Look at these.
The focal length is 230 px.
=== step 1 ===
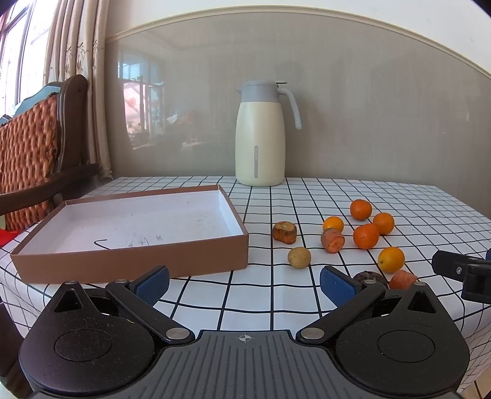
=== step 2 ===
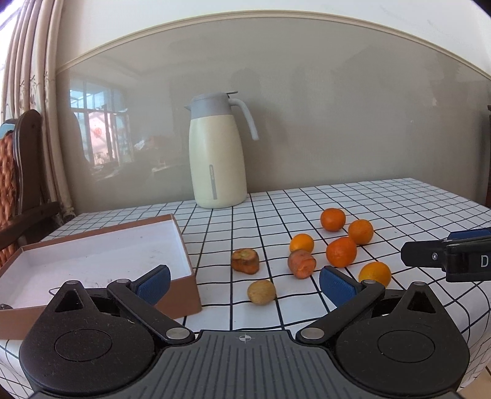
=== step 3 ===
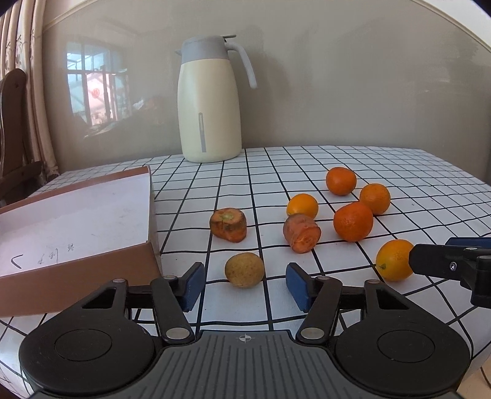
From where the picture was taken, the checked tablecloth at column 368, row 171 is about 37.6 centimetres away.
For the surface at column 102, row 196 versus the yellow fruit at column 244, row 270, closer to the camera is the yellow fruit at column 244, row 270.
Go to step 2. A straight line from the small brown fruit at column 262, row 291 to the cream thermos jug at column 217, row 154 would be 36.1 centimetres long.
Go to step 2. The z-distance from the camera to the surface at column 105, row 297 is 8.0 centimetres.
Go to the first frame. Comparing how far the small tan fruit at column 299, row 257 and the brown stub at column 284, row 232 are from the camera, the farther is the brown stub.
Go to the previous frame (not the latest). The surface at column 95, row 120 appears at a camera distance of 58.0 centimetres.
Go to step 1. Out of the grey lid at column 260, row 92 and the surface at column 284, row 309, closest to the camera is the surface at column 284, row 309.
